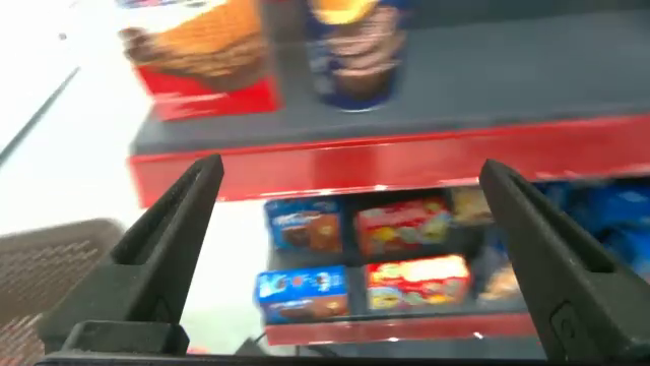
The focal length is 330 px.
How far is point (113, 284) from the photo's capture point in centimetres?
7.4

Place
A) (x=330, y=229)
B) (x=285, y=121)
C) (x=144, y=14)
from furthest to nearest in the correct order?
(x=330, y=229) → (x=285, y=121) → (x=144, y=14)

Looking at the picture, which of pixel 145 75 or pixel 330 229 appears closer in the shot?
pixel 145 75

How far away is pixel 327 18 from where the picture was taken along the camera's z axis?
192mm

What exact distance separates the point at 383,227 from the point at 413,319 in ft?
0.481

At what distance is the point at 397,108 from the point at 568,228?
0.162 m

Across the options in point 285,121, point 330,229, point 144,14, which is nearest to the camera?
point 144,14

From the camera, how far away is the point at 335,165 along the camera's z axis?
9.08 inches

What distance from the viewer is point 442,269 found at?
0.471 metres

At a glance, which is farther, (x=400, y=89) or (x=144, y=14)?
(x=400, y=89)

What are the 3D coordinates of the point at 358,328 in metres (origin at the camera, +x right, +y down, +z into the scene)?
(0.052, 0.220, 0.515)

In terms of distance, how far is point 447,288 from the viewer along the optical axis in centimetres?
48.0

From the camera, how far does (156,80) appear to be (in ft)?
0.727

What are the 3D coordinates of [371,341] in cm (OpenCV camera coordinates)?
(7.5, 24.7, 53.2)

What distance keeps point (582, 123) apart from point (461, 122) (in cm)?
7.9

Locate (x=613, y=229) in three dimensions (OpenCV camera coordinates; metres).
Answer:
(0.423, 0.061, 0.481)

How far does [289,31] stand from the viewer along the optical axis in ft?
1.008

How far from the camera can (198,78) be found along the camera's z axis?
222 mm

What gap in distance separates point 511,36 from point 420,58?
88 mm

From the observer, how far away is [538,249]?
3.62 inches

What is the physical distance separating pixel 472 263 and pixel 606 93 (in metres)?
0.371

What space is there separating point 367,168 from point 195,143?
121mm
